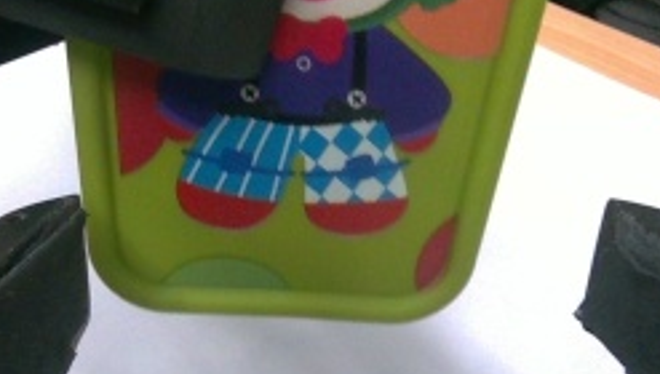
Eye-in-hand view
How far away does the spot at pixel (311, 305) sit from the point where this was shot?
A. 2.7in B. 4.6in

B

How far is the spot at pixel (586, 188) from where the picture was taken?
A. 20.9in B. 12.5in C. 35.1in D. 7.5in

B

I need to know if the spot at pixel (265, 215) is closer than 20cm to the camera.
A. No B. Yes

B

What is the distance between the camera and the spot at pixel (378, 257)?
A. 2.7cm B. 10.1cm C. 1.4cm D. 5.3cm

B

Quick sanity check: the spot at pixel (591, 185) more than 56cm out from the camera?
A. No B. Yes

A

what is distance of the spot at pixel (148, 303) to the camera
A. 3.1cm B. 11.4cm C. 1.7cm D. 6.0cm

B

